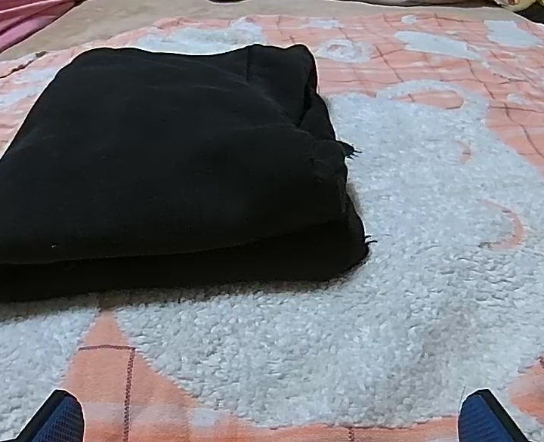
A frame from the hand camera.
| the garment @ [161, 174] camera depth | 19.4 cm |
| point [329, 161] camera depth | 19.3 cm |
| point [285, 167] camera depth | 18.7 cm |
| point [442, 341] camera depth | 16.6 cm |
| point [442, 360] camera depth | 16.0 cm |
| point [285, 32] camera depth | 57.3 cm |
